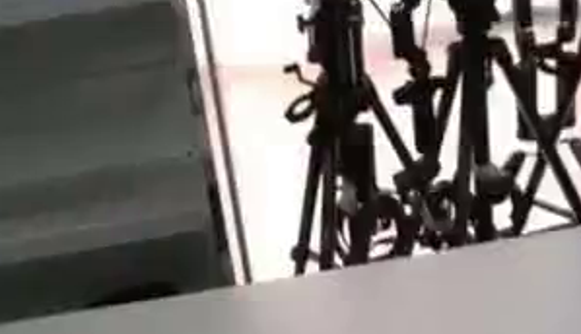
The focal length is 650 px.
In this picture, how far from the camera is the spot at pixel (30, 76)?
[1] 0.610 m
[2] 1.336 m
[2]
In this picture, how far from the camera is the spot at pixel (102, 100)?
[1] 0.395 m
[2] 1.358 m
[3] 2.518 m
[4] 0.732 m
[2]
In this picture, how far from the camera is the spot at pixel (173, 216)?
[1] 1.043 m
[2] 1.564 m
[1]
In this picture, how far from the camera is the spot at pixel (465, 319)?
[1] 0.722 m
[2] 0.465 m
[2]
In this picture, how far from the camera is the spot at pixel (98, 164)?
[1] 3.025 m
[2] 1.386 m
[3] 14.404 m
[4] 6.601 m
[2]
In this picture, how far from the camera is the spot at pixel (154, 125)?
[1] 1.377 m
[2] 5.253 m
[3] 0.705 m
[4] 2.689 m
[1]
